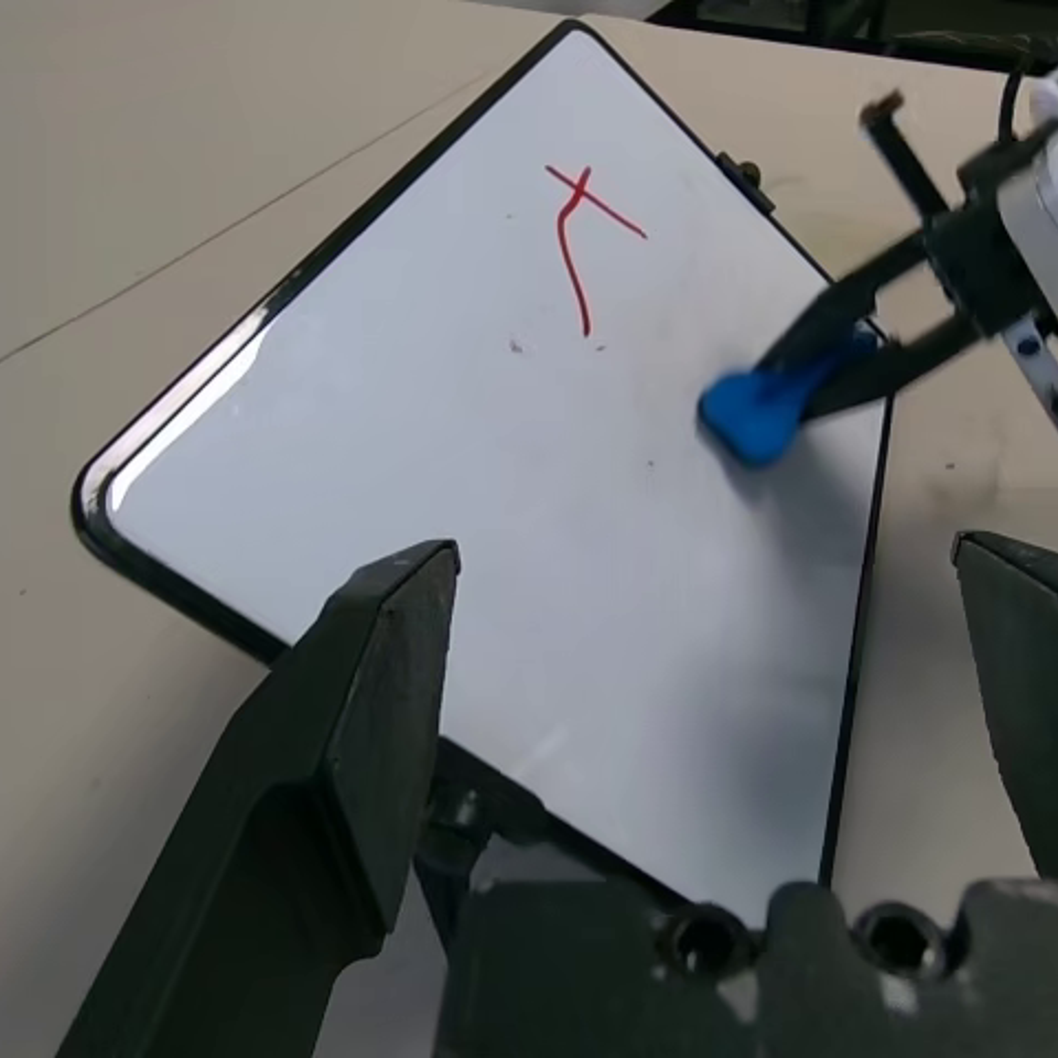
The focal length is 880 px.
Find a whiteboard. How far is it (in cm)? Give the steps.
Position in the image: (657, 596)
Endpoints: (331, 261), (832, 783)
Size in the image = √((832 - 331)² + (783 - 261)²) = 724 px
True size ≈ 19.3 cm
Distance from the camera = focal length × true size / size in the image = 880 × 19.3 / 724 = 23.5 cm
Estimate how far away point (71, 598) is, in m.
0.293
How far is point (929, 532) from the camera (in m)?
0.327
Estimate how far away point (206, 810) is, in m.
0.073
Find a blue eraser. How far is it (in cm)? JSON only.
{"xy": [752, 408], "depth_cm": 29.1}
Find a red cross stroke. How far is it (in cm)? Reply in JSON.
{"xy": [580, 188], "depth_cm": 28.6}
